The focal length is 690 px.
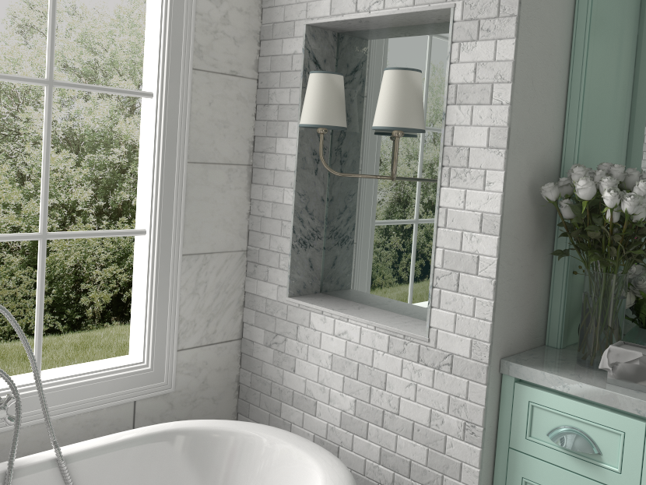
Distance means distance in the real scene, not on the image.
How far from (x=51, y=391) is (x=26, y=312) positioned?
5.58 metres

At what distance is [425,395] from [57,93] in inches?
250

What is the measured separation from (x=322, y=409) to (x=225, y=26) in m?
1.56

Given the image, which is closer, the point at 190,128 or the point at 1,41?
the point at 190,128

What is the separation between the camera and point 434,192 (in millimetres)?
2490

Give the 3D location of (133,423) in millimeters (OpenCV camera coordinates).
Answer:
(-724, 687, 2707)

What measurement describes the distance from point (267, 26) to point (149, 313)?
1255mm

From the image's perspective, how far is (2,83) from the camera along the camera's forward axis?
23.0 ft

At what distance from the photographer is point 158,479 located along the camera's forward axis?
2.43 m

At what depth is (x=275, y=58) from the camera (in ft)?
9.17

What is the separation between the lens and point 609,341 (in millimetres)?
2127

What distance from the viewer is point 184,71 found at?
263cm

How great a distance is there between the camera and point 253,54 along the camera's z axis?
9.35 feet

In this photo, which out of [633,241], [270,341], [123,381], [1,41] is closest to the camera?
[633,241]

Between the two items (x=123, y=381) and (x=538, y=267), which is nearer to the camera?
(x=538, y=267)

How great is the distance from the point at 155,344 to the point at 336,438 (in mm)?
783

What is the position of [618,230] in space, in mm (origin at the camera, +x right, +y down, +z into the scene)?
(886, -35, 2052)

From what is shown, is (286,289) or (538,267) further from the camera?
(286,289)

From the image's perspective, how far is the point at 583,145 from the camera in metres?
2.30

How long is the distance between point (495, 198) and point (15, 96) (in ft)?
20.9

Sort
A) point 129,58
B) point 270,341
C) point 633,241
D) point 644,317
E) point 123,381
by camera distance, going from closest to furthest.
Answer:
point 633,241 < point 644,317 < point 123,381 < point 270,341 < point 129,58

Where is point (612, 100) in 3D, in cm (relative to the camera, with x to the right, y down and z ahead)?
(104, -51, 243)

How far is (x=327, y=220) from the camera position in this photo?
114 inches
